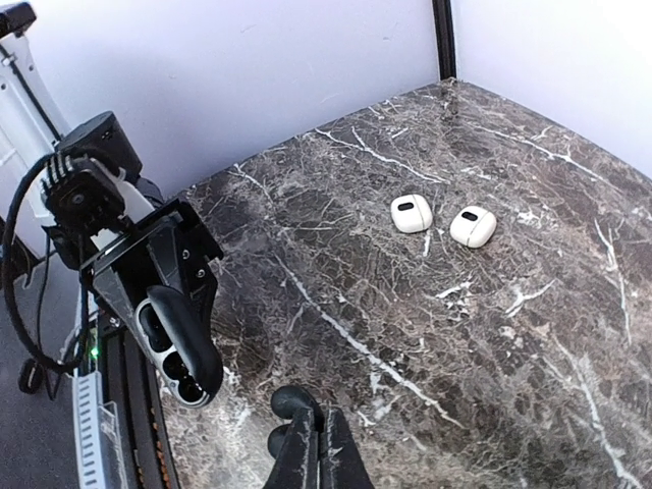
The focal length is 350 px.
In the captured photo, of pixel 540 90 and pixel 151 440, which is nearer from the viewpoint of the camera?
pixel 151 440

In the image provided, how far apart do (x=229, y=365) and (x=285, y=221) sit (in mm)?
206

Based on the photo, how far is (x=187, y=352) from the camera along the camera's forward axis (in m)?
0.15

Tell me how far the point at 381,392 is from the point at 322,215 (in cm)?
24.4

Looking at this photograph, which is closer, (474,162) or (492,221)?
(492,221)

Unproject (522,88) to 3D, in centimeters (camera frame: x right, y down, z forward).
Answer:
(40.0, -30.6, 55.1)

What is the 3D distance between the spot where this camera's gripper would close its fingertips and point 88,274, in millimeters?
206

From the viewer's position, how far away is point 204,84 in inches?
21.27

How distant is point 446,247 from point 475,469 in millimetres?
231

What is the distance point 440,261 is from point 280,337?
0.605ft

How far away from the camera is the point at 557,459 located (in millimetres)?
192

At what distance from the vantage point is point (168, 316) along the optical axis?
0.16 metres

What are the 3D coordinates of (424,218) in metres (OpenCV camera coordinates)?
(0.121, -0.030, 0.378)

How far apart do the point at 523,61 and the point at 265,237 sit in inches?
22.34

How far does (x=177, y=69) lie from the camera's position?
1.657 feet

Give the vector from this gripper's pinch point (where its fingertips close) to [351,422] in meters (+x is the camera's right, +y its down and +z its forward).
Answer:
(0.029, 0.095, 0.171)

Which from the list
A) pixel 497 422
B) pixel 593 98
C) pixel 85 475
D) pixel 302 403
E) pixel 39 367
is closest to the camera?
pixel 302 403

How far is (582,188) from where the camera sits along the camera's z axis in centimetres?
37.1

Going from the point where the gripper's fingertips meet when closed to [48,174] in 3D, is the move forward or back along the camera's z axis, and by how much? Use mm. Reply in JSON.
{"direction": "forward", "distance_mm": 55}

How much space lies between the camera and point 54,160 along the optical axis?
5.99 inches

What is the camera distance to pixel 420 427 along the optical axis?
0.25 m

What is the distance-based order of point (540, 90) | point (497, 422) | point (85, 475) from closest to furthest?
point (497, 422), point (85, 475), point (540, 90)

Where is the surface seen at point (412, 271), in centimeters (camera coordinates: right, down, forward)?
(10.0, 2.7, 35.6)

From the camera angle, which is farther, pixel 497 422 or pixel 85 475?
pixel 85 475

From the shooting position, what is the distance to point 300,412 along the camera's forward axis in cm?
8.7

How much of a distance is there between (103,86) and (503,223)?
62.6 cm

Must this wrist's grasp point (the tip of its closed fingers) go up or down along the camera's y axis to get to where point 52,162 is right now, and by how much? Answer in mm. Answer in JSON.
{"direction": "up", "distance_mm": 98}
